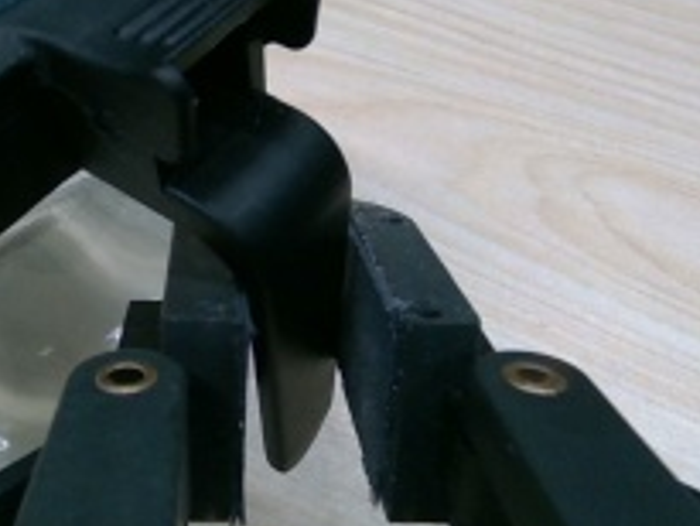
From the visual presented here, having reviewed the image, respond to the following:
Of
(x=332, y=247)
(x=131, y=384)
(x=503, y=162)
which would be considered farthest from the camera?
(x=503, y=162)

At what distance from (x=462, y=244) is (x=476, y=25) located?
0.269ft

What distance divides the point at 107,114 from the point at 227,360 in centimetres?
2.8

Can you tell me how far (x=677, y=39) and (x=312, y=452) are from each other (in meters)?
0.17

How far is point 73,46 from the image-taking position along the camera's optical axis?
7.0cm

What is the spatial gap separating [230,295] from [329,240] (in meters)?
0.02

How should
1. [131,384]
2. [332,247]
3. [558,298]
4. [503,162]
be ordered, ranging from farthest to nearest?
[503,162] > [558,298] > [332,247] > [131,384]

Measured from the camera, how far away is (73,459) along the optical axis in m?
0.06

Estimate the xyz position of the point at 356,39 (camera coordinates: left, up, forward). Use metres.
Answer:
(-0.002, 0.064, 0.211)

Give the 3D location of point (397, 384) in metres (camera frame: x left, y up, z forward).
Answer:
(-0.004, -0.012, 0.077)

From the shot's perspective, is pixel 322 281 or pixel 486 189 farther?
pixel 486 189

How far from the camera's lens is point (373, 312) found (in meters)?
0.08

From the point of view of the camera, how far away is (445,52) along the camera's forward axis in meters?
0.21

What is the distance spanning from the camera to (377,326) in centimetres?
8.1

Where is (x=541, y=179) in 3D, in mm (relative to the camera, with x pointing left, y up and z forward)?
(-46, 21, 191)

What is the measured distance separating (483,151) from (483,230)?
2.6 cm

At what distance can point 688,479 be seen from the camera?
153 millimetres

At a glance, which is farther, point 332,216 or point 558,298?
point 558,298

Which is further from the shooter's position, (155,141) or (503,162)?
(503,162)

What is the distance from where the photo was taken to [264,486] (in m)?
0.14

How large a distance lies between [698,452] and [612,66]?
113mm

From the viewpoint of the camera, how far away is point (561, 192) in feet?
0.62

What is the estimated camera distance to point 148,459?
0.06m
